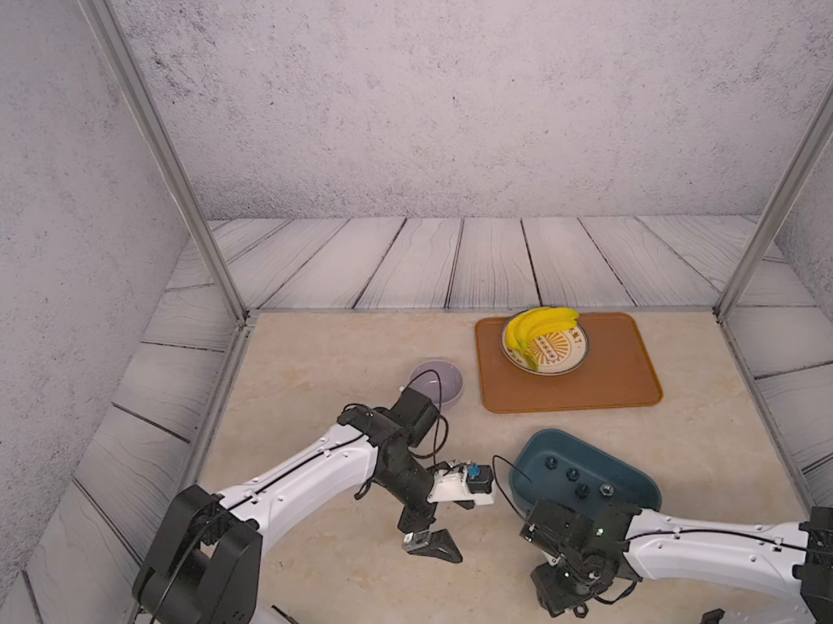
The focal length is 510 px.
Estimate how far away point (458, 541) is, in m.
0.883
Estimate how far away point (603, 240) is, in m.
1.122
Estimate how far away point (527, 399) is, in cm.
106.6
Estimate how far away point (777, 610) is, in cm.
56.4
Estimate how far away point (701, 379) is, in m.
1.107
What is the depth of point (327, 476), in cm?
53.6
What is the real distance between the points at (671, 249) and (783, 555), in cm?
80.9
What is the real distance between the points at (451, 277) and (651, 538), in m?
0.773
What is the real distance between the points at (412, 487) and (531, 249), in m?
0.642
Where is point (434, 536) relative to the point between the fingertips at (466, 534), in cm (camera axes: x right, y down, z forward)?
-4.5, -2.5, -8.0
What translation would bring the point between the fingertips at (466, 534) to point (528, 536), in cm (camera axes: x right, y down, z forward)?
8.0, -2.7, -8.1
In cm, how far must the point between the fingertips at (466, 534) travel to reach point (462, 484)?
12.9
